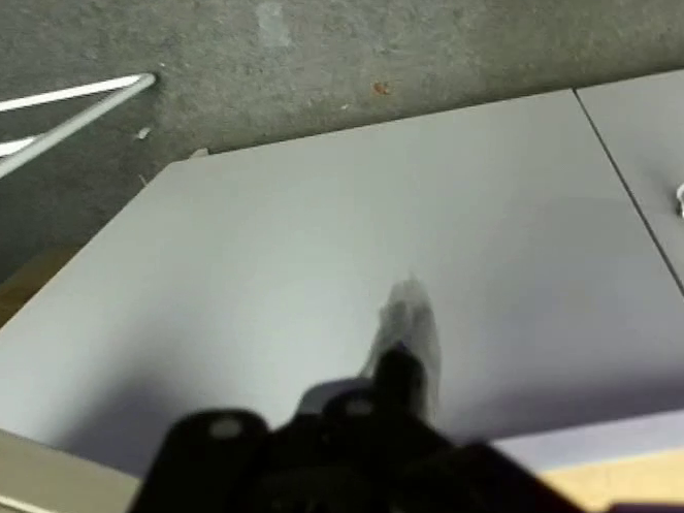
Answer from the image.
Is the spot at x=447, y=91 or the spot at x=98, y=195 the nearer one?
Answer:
The spot at x=447, y=91.
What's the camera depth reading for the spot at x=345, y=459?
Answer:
10.8 centimetres.
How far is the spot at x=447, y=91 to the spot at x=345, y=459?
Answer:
92.1 centimetres.
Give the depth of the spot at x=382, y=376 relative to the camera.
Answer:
12.9 centimetres.
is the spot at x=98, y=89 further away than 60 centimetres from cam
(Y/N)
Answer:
Y.
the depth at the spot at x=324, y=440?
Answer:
11.3 centimetres.
